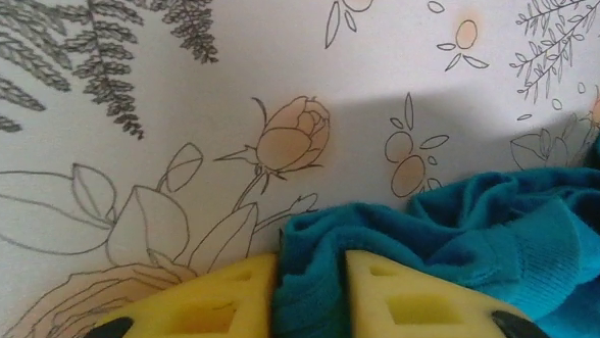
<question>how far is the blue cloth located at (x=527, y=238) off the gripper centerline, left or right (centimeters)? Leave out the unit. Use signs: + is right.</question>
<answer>5.6</answer>
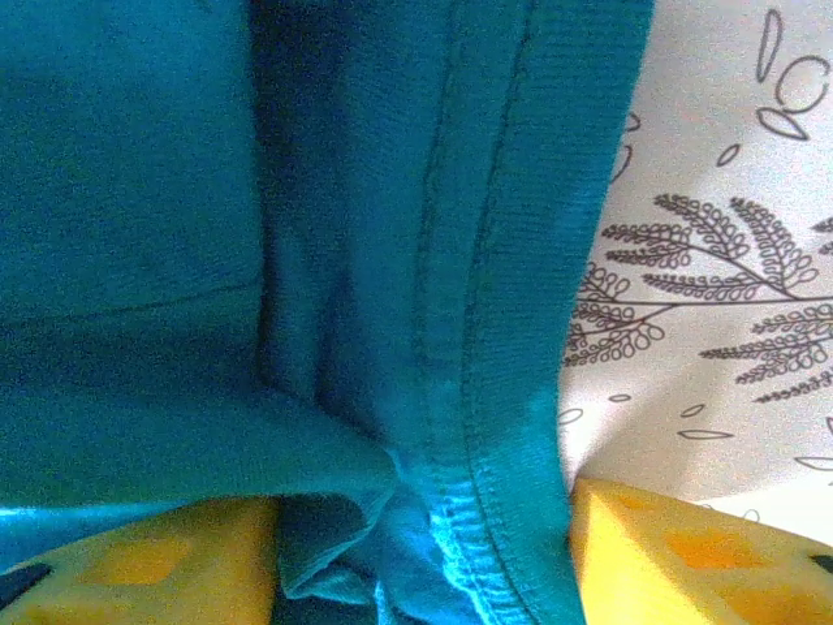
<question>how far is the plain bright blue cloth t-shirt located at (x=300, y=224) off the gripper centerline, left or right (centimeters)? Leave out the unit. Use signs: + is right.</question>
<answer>-1.8</answer>
